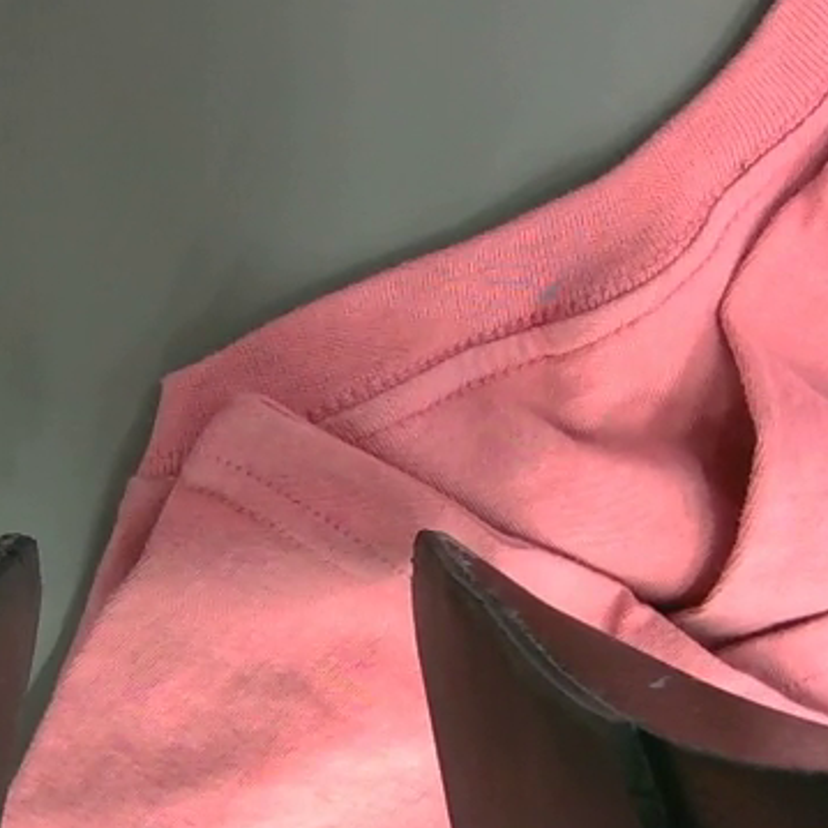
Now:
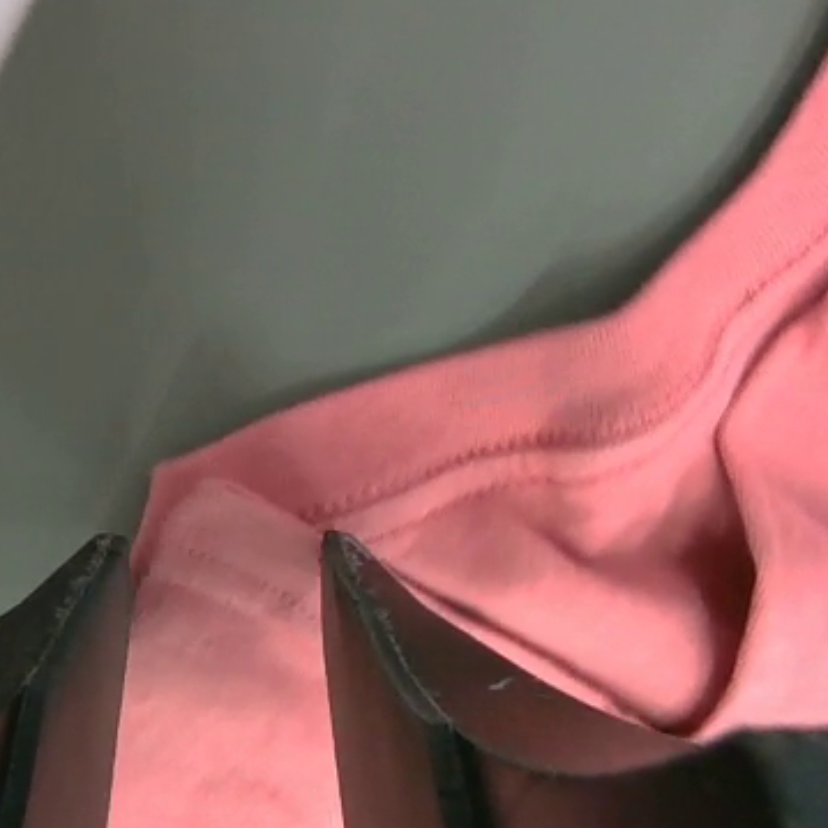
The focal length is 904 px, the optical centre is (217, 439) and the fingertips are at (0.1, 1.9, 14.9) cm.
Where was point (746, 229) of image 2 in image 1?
[737, 99]
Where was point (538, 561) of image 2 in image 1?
[539, 442]
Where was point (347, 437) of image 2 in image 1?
[348, 335]
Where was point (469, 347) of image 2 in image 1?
[461, 236]
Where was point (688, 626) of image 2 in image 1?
[689, 498]
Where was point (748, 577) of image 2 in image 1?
[748, 444]
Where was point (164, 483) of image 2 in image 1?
[173, 394]
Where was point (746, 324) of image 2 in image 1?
[742, 195]
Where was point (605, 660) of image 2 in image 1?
[609, 539]
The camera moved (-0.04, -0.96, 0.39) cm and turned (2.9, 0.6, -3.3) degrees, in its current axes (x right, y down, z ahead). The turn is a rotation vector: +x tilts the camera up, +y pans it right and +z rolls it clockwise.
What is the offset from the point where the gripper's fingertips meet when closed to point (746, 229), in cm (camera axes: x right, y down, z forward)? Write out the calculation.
Same point in image 1: (737, 99)
Lens distortion: small
Corrected for the turn = (737, 99) rotated by (-2.9, -0.6, 3.3) degrees = (733, 181)
Shift in y = 181 - 229 = -48 px
Pixels from centre = 181 - 439 = -258 px
Depth = (focal length * move down - pixels from centre * move ahead) / shift = (904 * (-0.96) - (-258) * 0.39) / (-48) = (-867.84 - (-100.62)) / (-48) = -767.22 / (-48) = 16.0 cm
Right of the camera ≈ 9.5 cm
Down from the camera ≈ -3.8 cm
From the fingertips = (right, down, depth) - fingertips = (9.5, -3.8, 16.0) - (0.1, 1.9, 14.9) = (9.4, -5.7, 1.1) cm
Would the fingertips close on that exact spot? no
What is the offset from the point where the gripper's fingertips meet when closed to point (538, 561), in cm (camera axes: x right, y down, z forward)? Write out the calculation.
Same point in image 1: (539, 442)
Lens distortion: small
Corrected for the turn = (539, 442) rotated by (-2.9, -0.6, 3.3) degrees = (527, 506)
Shift in y = 506 - 561 = -55 px
Pixels from centre = 506 - 439 = 67 px
Depth = (focal length * move down - pixels from centre * move ahead) / shift = (904 * (-0.96) - 67 * 0.39) / (-55) = (-867.84 - 26.13) / (-55) = -893.97 / (-55) = 16.3 cm
Right of the camera = (x - centre x) * depth / focal length = (538 - 217) * 16.3 / 904 = 5.8 cm
Down from the camera = (y - centre y) * depth / focal length = (561 - 439) * 16.3 / 904 = 2.2 cm
From the fingertips = (right, down, depth) - fingertips = (5.8, 2.2, 16.3) - (0.1, 1.9, 14.9) = (5.7, 0.3, 1.4) cm
Would the fingertips close on that exact spot? no
